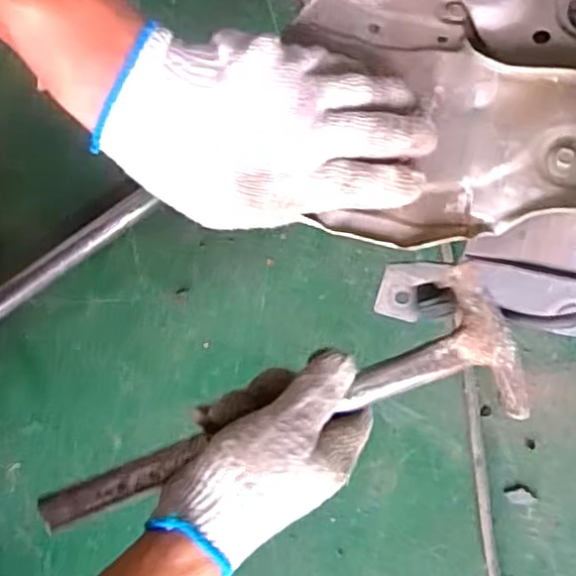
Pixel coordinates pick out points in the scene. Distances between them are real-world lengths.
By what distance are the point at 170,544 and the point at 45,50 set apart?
249 millimetres

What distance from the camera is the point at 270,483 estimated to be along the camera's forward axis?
0.36m

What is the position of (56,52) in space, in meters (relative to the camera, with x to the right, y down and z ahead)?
(-0.107, -0.108, 0.312)

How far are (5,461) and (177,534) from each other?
318 millimetres

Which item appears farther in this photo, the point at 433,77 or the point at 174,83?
the point at 433,77

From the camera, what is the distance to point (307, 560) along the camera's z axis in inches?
21.97

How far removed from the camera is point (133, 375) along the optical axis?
2.033 ft

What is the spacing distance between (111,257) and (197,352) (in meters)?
0.13

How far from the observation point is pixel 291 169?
0.33m

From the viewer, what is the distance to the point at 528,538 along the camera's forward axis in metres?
0.56

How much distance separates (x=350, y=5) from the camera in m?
0.42

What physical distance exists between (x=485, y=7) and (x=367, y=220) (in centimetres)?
15.8

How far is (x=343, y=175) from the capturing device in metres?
0.34

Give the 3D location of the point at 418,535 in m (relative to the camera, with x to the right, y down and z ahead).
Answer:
(0.110, 0.209, 0.565)

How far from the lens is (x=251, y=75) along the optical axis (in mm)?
324

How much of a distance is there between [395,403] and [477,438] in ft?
0.25

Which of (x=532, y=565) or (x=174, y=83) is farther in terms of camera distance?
(x=532, y=565)

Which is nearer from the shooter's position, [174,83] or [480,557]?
[174,83]

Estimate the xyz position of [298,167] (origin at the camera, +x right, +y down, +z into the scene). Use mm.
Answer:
(5, -60, 334)

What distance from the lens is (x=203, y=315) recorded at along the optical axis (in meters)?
0.64

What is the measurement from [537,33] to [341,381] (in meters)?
0.24

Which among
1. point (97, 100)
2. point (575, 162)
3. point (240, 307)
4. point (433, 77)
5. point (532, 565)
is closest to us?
point (97, 100)

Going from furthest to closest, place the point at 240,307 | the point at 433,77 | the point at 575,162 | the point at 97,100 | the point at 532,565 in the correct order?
the point at 240,307 → the point at 532,565 → the point at 433,77 → the point at 575,162 → the point at 97,100
